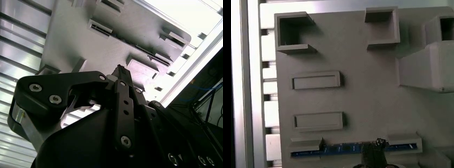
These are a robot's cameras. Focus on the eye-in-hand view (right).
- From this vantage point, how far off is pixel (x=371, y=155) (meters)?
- 0.145 m
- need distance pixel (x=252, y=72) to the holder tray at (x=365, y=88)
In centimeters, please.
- 13.8 cm
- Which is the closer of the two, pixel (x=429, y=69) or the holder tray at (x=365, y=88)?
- pixel (x=429, y=69)
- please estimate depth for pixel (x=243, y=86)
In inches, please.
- 10.6 in
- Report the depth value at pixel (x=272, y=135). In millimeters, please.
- 268 mm
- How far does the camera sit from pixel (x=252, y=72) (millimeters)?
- 268 mm
